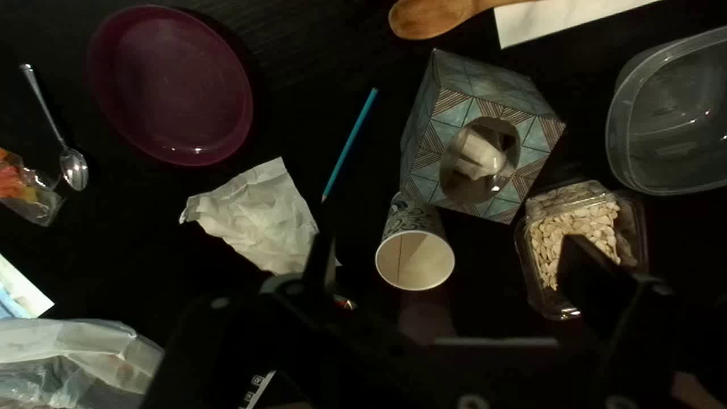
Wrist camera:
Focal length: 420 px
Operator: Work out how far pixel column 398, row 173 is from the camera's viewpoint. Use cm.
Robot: approximately 53.3 centimeters
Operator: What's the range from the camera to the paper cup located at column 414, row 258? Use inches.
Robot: approximately 20.7 inches
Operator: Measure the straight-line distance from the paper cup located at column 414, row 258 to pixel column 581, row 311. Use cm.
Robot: approximately 38.5 centimeters
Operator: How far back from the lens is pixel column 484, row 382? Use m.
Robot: approximately 0.075 meters
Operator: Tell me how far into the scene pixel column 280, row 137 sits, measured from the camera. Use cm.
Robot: approximately 52.1 centimeters
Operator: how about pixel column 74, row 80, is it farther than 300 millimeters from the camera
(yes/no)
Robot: yes
